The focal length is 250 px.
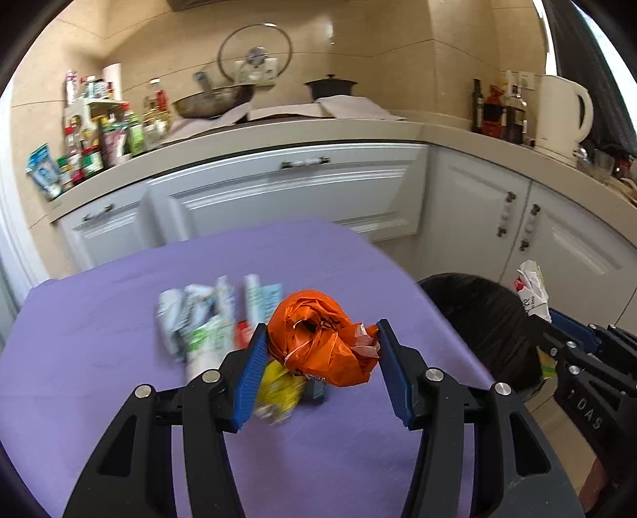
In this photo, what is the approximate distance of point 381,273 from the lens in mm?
294

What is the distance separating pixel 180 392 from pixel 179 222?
1.888ft

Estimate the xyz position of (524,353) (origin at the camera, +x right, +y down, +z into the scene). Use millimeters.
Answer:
(343, 144, 289)

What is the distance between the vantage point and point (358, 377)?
10.3 cm

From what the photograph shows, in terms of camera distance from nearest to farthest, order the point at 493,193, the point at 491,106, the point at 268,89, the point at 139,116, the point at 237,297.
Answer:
the point at 237,297 < the point at 493,193 < the point at 139,116 < the point at 491,106 < the point at 268,89

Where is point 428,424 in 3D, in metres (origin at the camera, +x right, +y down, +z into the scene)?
(0.034, 0.050, 0.060)

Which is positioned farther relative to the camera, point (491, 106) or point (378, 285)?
point (491, 106)

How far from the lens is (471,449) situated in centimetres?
11.2

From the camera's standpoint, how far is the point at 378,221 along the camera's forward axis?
73.2 centimetres

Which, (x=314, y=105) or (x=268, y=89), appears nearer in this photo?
(x=314, y=105)

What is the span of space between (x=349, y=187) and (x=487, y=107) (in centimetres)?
72.8

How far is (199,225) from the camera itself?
0.556 meters

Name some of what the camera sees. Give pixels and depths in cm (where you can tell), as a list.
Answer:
- crumpled orange plastic bag [319, 339]: 10.6 cm
- white kettle [563, 112]
- purple table [100, 311]
- counter [279, 132]: 52.4 cm
- yellow wrapper [279, 387]: 16.0 cm
- bin [478, 315]: 39.7 cm

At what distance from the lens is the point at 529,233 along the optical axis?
1.285 feet

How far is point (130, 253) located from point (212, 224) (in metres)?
0.289

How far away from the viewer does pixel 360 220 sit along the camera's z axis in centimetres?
70.8

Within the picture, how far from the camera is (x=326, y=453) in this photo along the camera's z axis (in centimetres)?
13.1

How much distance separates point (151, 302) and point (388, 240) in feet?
2.439
